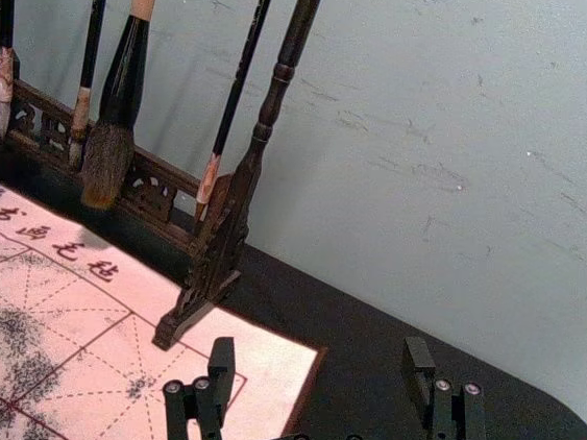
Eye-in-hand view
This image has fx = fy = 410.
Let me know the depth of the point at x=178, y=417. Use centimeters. 12.8
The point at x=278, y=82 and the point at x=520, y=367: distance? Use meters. 0.361
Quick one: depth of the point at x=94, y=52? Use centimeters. 29.3
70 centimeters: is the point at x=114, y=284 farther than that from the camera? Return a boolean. false
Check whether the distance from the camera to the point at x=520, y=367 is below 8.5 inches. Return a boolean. false
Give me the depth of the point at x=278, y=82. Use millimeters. 253
